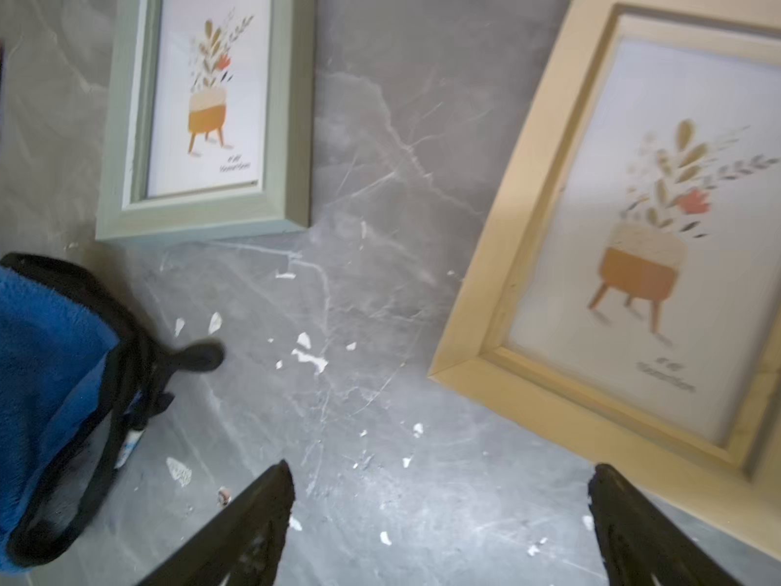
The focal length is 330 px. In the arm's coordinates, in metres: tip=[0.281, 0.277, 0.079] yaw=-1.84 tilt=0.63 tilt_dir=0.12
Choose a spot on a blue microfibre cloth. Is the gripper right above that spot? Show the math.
Blue microfibre cloth: pixel (59, 367)
Spot straight below the gripper: (467, 418)
Offset right in the image ≈ -0.256 m
Offset up in the image ≈ 0.019 m
Image right, in the arm's axes = (cos(yaw), sin(yaw)) = (cos(-1.84), sin(-1.84)) = (-0.266, -0.964)
Image up, in the arm's axes = (-sin(yaw), cos(yaw)) = (0.964, -0.266)
Move = offset right × image right + offset up × image up = -0.256 × (-0.266, -0.964) + 0.019 × (0.964, -0.266) = (0.086, 0.242) m
Target = tip + move = (0.281, 0.277) + (0.086, 0.242) = (0.367, 0.519) m
Distance to move = √(0.086² + 0.242²) = 0.257 m
Lined up (within 0.02 m)? 0.257 ≥ 0.02, so no
